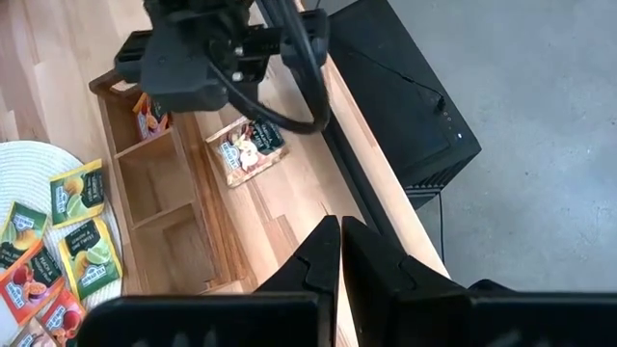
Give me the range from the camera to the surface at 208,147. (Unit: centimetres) 35.4 centimetres
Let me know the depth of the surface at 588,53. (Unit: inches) 41.8 inches
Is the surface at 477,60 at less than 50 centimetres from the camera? No
